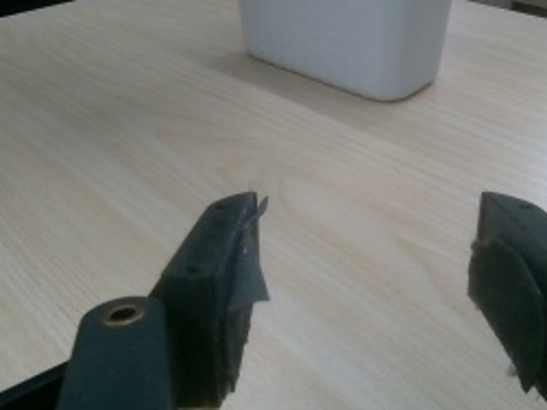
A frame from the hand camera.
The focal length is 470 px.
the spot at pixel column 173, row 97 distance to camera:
31cm
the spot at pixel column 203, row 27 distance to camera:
41cm
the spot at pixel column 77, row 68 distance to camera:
35cm
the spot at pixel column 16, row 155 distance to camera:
27cm
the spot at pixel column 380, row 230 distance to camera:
20cm
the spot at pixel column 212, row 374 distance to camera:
7cm
